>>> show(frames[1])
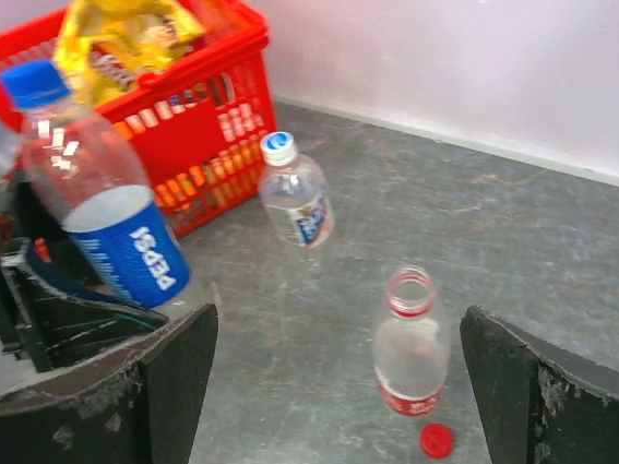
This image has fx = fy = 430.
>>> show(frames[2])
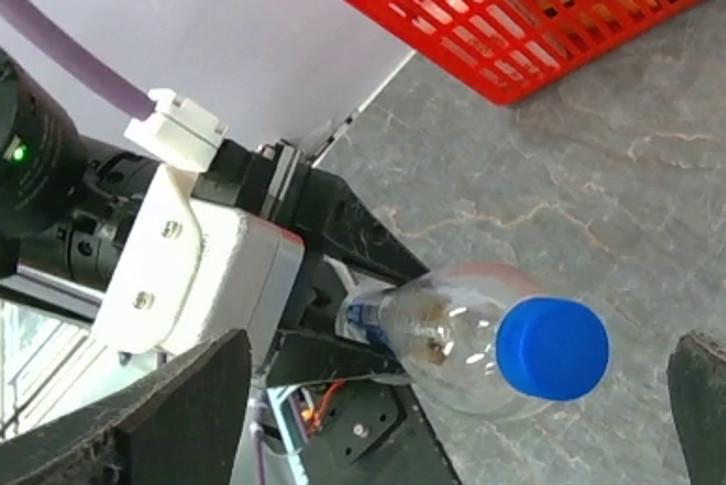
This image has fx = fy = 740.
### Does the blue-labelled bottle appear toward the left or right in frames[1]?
Left.

